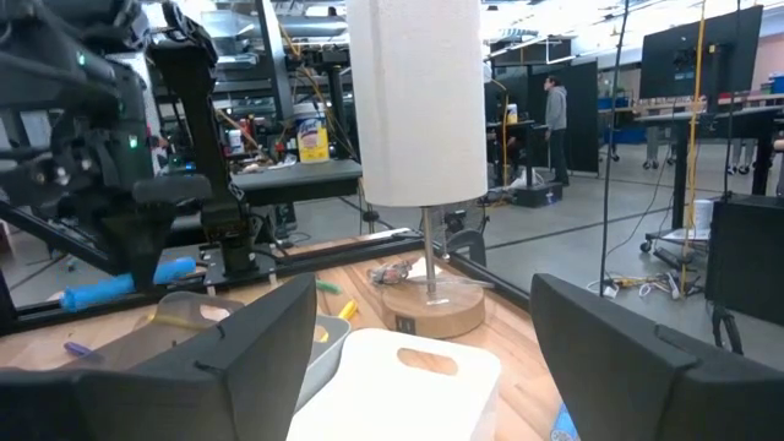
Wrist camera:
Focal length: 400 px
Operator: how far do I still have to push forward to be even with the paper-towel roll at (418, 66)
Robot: Roughly 328 millimetres ahead of the tips.
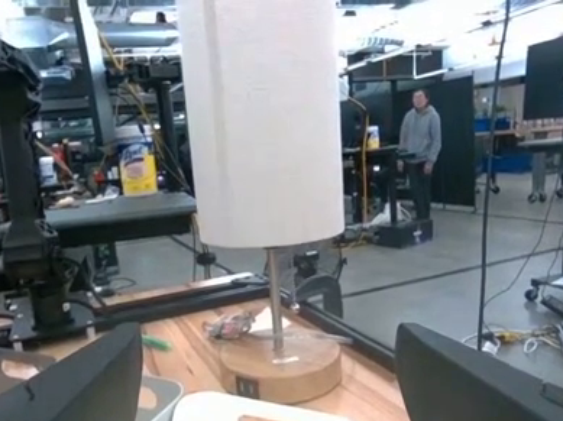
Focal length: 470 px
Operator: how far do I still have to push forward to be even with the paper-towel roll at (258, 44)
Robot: Roughly 331 millimetres ahead of the tips.
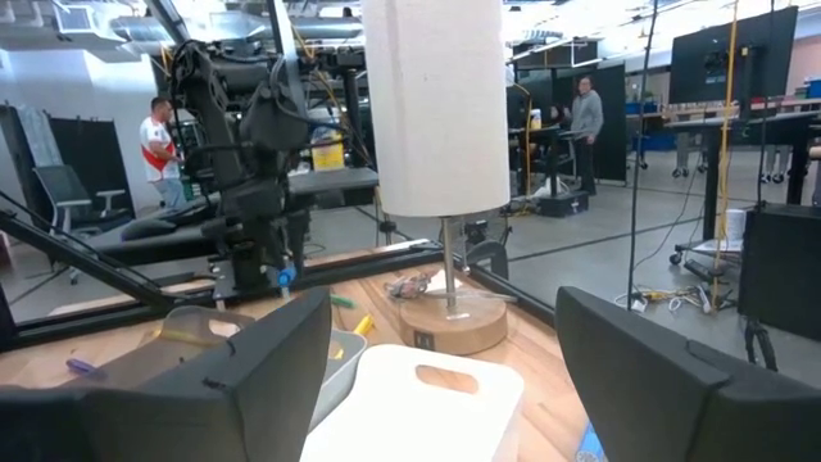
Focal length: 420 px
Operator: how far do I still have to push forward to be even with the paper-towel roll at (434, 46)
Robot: Roughly 330 millimetres ahead of the tips.
